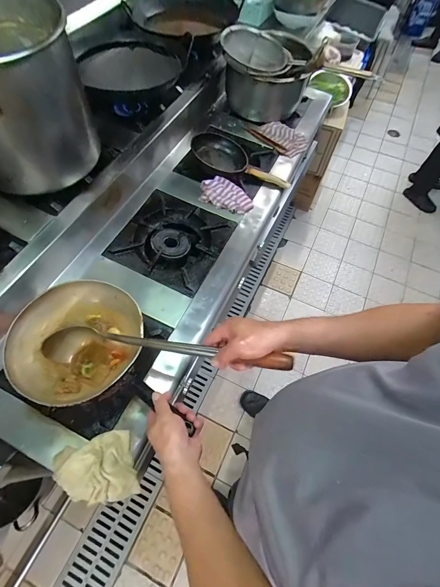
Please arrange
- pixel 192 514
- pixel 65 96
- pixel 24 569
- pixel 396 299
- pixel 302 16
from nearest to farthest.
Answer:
pixel 192 514 < pixel 65 96 < pixel 24 569 < pixel 302 16 < pixel 396 299

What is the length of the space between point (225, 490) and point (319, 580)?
123.1 centimetres

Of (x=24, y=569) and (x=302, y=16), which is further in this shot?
(x=302, y=16)

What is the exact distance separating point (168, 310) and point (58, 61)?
0.615 m

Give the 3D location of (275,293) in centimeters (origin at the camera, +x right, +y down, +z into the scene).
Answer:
(33.5, 0.1, 172.1)

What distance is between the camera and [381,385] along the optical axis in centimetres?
29.6

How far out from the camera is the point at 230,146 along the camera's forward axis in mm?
1074

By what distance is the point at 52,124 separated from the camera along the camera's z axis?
72.8 centimetres

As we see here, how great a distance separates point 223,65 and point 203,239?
0.765 m

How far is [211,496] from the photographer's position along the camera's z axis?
0.398 meters

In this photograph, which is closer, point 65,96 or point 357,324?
point 357,324

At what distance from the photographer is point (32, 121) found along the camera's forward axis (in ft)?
2.299

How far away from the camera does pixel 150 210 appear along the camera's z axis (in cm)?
90.8

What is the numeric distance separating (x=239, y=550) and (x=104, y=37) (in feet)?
5.262

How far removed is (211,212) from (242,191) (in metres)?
0.127

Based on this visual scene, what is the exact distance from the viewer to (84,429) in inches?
24.38

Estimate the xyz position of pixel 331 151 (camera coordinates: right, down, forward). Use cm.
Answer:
(64.0, -81.7, 166.0)

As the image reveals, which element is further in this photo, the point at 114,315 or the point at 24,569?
the point at 24,569

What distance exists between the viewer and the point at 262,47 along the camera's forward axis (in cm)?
110.2

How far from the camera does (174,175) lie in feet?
3.315

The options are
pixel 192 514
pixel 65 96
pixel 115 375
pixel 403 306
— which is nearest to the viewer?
pixel 192 514

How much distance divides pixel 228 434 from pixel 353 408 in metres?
1.208

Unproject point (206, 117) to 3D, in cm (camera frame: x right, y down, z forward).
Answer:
(-5.5, -70.3, 115.3)
